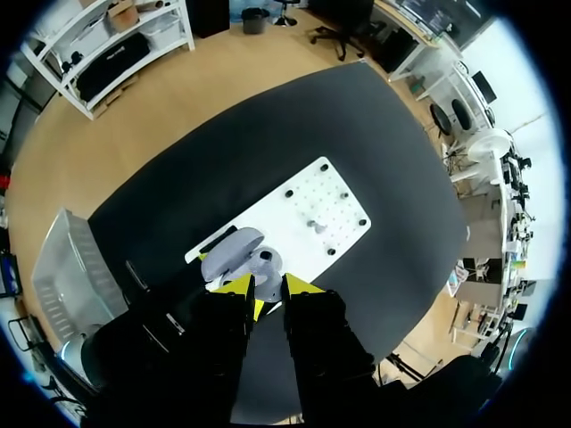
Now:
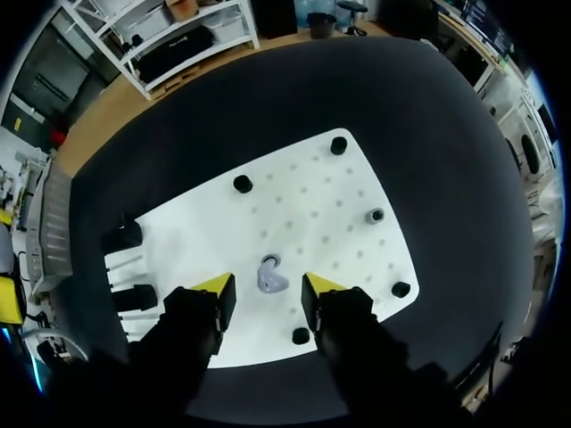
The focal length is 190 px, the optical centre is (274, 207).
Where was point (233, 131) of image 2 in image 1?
[268, 164]
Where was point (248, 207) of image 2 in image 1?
[293, 204]
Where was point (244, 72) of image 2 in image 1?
[255, 117]
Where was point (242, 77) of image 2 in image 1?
[255, 122]
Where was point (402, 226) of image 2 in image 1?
[357, 198]
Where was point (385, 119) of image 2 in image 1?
[342, 145]
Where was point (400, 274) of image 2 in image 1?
[361, 218]
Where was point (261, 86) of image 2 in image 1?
[272, 130]
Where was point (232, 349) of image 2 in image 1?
[304, 276]
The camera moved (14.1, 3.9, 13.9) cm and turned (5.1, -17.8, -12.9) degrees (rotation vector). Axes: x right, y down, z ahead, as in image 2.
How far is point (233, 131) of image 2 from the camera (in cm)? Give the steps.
Same point in image 1: (268, 164)
Lens distortion: too large to triangulate
Estimated depth ≈ 17.1 cm
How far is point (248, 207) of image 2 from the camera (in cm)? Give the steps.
Same point in image 1: (293, 204)
Lens distortion: small
With the camera's turn undone = (293, 204) rotated by (-5.1, 17.8, 12.9) degrees = (355, 233)
Shift in x = 355 - 248 = 107 px
Pixels from centre = 355 - 274 = 81 px
Depth = (focal length × move right - pixels from centre × move ahead) / shift = (190 × 14.1 - 81 × 13.9) / 107 = (2679 - 1125.9) / 107 = 1553.1 / 107 = 14.5 cm
